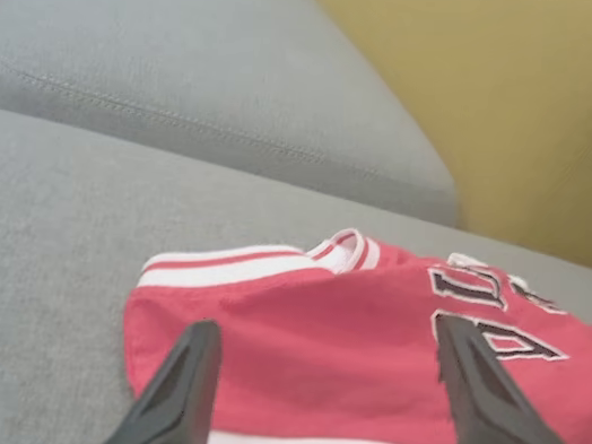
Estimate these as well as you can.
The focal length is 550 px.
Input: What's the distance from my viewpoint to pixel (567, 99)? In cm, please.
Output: 62
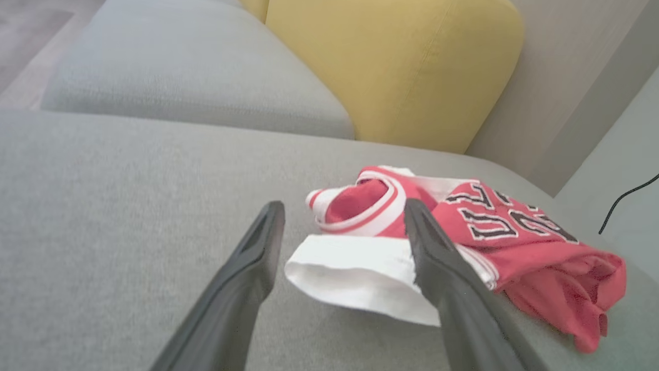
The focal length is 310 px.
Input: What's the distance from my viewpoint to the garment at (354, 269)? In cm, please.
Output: 18
